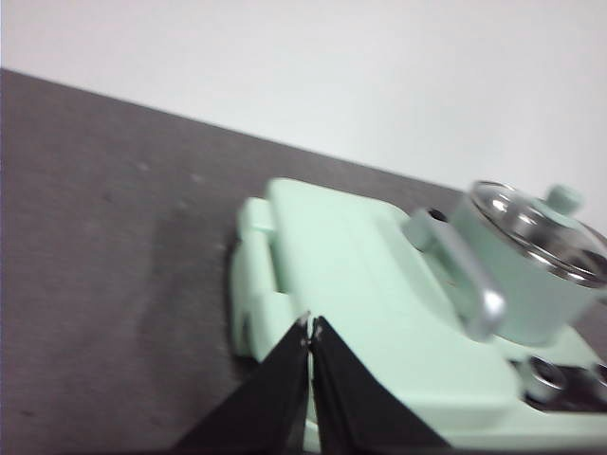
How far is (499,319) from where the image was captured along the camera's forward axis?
0.320 metres

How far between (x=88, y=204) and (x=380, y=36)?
1.662ft

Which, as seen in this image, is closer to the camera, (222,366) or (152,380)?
(152,380)

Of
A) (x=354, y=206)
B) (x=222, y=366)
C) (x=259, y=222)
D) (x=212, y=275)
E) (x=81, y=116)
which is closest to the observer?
(x=222, y=366)

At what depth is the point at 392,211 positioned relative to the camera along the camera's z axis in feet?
1.514

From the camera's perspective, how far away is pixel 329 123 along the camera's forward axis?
76.0 centimetres

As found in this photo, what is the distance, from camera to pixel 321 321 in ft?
0.380

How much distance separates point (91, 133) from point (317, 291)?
40.2 cm

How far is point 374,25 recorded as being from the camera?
2.215ft

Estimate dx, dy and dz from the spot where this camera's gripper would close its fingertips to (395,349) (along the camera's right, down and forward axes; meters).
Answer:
(0.054, 0.050, 0.160)

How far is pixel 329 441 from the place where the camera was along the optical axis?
9.2 cm

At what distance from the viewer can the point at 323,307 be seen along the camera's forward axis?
0.955ft

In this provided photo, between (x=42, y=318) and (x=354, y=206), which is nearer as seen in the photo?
(x=42, y=318)

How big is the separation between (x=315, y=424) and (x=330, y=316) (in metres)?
0.066

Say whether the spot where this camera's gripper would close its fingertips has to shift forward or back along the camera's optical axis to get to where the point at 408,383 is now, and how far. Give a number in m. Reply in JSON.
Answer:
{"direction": "forward", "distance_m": 0.141}

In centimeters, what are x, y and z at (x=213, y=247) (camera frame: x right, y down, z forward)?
(-10.0, 2.1, 44.4)

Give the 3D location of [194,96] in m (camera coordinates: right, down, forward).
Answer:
(-0.182, -0.207, 0.678)

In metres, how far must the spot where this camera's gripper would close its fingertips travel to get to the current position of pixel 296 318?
0.164

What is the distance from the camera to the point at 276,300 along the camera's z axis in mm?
294

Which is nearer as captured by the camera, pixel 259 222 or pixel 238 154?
pixel 259 222

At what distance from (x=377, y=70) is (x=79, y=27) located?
44.7 cm

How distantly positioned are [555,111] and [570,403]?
2.204ft

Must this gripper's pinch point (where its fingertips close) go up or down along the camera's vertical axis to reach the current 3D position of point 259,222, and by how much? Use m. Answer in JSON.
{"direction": "up", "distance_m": 0.034}

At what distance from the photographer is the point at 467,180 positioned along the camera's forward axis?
911mm

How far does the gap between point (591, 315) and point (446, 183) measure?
1.193 ft

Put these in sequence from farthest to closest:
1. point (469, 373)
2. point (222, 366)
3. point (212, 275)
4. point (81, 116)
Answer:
point (81, 116) → point (212, 275) → point (222, 366) → point (469, 373)

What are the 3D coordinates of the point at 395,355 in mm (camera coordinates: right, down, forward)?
(54, 83, 279)
